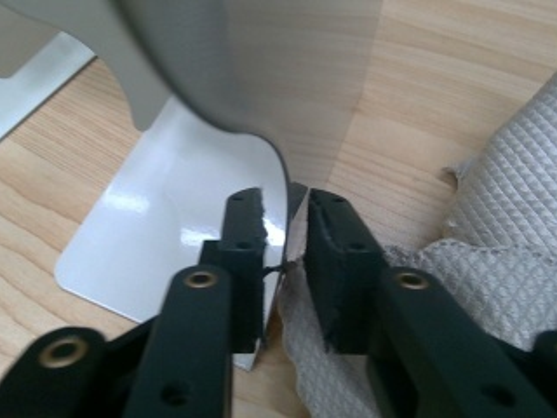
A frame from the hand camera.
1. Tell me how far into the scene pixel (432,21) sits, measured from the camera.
Around 21.1 centimeters.
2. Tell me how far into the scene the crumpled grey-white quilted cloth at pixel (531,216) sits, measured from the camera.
Around 10.8 centimeters.
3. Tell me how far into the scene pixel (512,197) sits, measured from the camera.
Around 11.4 centimeters.
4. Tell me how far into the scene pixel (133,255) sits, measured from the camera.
Around 14.4 centimeters.
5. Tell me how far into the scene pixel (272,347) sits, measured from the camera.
Around 12.6 centimeters.
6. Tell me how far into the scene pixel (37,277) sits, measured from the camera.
Around 14.0 centimeters.
